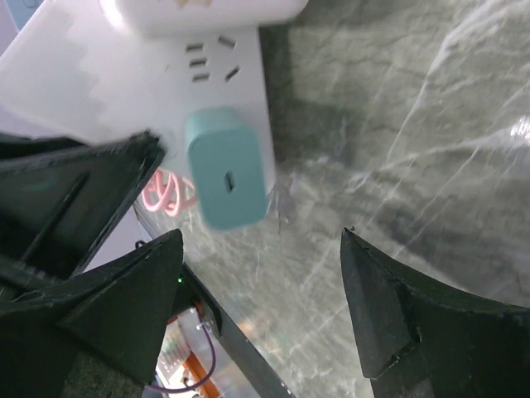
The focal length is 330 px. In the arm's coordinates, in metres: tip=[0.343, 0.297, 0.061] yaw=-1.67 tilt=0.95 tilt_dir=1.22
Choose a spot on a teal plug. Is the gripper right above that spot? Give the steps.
Teal plug: pixel (225, 170)
Spot straight below the gripper: (333, 199)
Error right in the picture ≈ -0.006 m
Error up in the picture ≈ 0.038 m
Picture right, in the arm's axes = (cos(yaw), sin(yaw)) = (cos(-1.67), sin(-1.67)) = (-0.099, -0.995)
Picture up, in the arm's axes = (-sin(yaw), cos(yaw)) = (0.995, -0.099)
Move = error right × picture right + error up × picture up = -0.006 × (-0.099, -0.995) + 0.038 × (0.995, -0.099) = (0.038, 0.002) m
Target = tip + move = (0.343, 0.297) + (0.038, 0.002) = (0.381, 0.299) m
Distance to move = √(0.038² + 0.002²) = 0.038 m
Lined up (within 0.02 m)? 0.038 ≥ 0.02, so no
